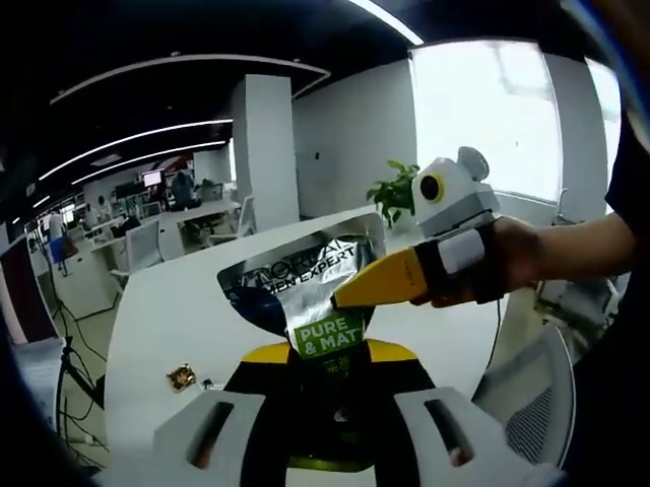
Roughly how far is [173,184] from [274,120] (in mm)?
2475

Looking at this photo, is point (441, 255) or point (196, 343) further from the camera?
point (196, 343)

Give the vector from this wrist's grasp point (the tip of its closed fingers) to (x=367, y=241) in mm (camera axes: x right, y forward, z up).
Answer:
(26, 9, 51)

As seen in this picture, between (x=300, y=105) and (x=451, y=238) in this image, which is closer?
(x=451, y=238)

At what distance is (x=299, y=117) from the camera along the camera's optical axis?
3.535 m

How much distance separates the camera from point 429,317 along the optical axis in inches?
18.00

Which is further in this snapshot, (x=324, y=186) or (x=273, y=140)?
(x=324, y=186)

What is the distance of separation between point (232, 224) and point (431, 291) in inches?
134.90

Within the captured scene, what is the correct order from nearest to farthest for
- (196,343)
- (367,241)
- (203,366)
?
(367,241) → (203,366) → (196,343)

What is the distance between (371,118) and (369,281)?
303.7 cm

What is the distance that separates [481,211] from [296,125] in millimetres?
4219

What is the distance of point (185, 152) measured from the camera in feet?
14.554

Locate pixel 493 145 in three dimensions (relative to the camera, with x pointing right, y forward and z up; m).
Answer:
(1.718, 1.581, 1.020)

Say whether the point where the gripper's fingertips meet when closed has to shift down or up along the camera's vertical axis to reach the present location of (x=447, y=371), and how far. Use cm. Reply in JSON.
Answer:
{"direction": "down", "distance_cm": 19.0}

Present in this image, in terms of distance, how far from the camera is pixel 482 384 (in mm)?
250

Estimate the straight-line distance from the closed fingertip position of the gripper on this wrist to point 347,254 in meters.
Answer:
0.046

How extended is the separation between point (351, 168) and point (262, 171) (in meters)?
1.292

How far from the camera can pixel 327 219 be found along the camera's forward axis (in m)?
1.380

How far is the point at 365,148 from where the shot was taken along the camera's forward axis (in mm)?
2772

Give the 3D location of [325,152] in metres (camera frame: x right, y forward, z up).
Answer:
(-0.058, 3.311, 1.482)

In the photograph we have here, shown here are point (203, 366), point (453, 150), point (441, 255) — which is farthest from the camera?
point (453, 150)

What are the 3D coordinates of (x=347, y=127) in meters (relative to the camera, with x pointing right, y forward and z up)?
(0.280, 2.866, 1.724)

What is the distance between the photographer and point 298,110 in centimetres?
351.5

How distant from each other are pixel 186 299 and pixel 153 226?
1.322 m

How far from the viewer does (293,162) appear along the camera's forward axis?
3.024 m

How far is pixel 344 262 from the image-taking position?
12.5 centimetres

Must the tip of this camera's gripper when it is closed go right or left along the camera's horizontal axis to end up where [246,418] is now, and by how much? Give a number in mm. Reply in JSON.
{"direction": "left", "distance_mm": 22}
